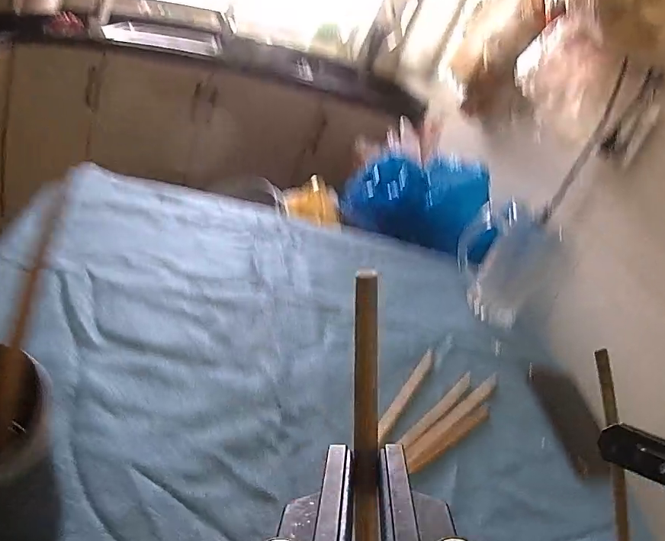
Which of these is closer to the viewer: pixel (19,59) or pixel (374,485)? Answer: Pixel (374,485)
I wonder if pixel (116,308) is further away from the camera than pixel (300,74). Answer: No
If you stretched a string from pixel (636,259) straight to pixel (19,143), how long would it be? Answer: 178.3 centimeters
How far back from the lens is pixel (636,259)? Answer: 61.1 centimeters
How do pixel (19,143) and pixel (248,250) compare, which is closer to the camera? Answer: Pixel (248,250)
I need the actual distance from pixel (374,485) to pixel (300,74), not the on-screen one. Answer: 155.0 centimeters
